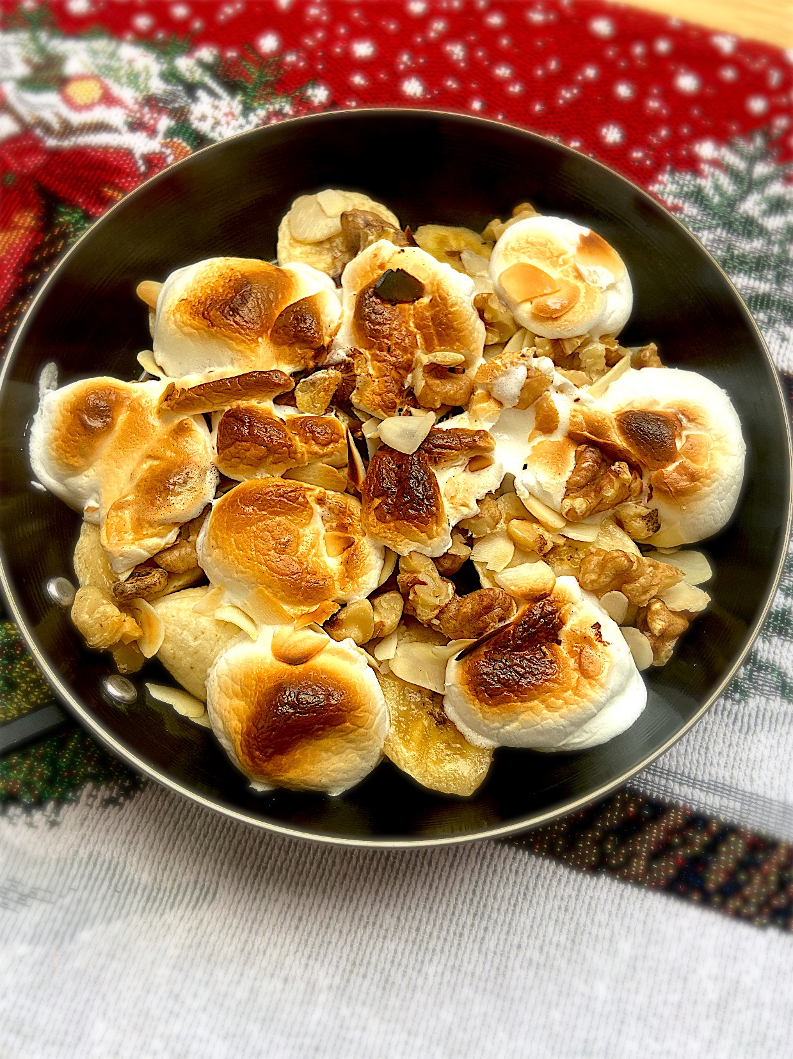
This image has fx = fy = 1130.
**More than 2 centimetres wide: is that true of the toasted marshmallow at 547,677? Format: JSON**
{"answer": true}

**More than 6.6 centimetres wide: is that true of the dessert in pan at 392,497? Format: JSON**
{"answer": true}

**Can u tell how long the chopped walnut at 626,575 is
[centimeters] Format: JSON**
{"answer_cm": 2.1}

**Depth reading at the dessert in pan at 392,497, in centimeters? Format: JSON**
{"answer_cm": 23.0}

